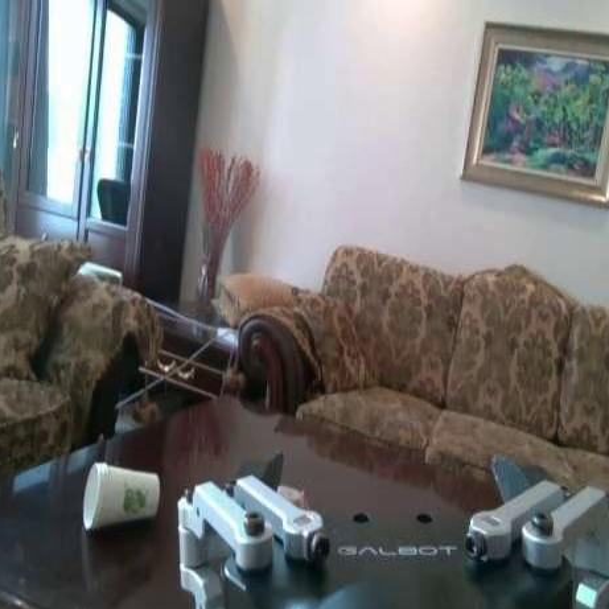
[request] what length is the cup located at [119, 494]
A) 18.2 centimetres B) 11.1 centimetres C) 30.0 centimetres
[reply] B)
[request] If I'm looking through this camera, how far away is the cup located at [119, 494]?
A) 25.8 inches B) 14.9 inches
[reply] A)
